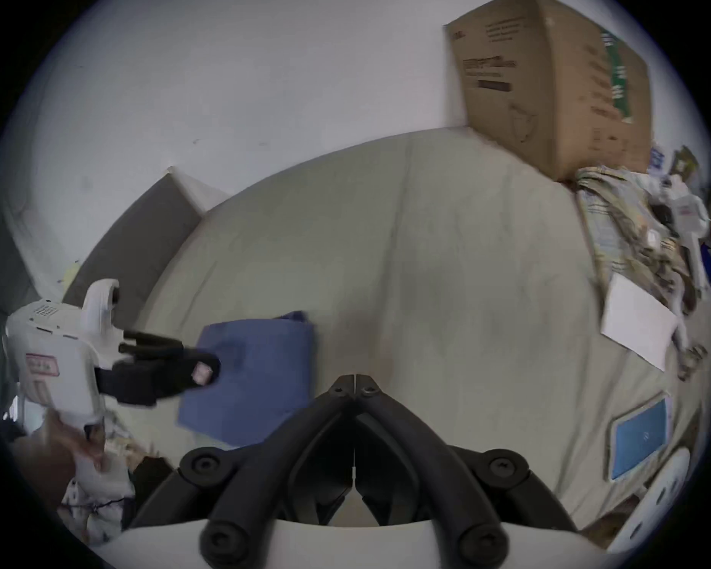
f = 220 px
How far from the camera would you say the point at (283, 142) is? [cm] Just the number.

82.8

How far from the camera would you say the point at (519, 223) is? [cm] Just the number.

28.6

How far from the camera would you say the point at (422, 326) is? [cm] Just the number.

24.1

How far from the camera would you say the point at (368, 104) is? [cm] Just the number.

69.7

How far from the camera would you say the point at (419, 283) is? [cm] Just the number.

27.9

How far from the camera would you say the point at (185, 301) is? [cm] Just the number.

46.8

